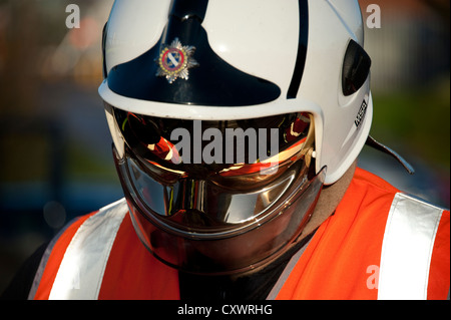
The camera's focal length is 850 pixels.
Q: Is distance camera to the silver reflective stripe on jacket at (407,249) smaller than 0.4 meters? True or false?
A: false
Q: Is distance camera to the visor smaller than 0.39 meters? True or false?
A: false
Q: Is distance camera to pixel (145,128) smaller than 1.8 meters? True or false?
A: true
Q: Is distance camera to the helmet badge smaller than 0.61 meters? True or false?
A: false
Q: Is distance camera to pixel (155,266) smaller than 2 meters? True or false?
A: true
